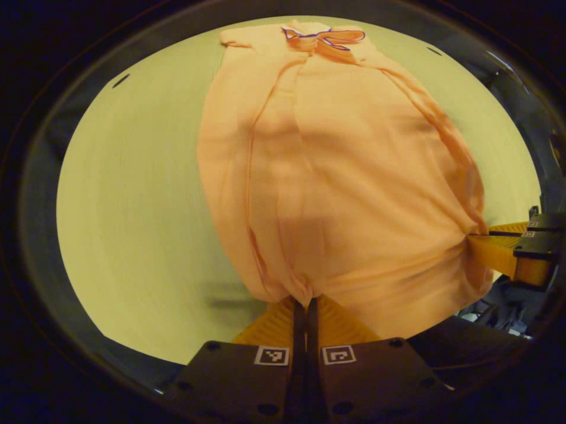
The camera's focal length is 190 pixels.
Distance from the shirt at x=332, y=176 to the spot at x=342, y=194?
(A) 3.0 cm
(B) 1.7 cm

B

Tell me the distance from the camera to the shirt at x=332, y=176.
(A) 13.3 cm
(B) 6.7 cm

A

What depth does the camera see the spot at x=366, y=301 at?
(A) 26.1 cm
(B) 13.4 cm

B

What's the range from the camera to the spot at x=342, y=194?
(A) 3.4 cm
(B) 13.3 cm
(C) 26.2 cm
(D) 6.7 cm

B

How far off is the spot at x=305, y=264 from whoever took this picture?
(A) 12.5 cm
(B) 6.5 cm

A

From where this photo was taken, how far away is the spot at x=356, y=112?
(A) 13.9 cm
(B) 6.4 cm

A

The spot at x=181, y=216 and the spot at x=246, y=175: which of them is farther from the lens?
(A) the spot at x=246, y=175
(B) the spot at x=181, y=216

B

